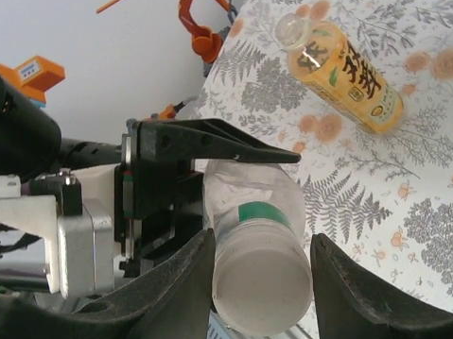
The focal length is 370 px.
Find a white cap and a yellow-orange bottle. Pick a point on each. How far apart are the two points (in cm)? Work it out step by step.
White cap: at (262, 276), depth ~ 13.6 cm
Yellow-orange bottle: at (323, 59), depth ~ 34.5 cm
Gap across the image ~ 16.2 cm
Depth gap = 34.5 - 13.6 = 20.9 cm
Total distance = sqrt(gap across the image**2 + depth gap**2) = sqrt(16.2**2 + 20.9**2) = 26.4 cm
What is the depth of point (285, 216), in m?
0.18
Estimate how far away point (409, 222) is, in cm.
42.9
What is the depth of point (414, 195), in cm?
43.2
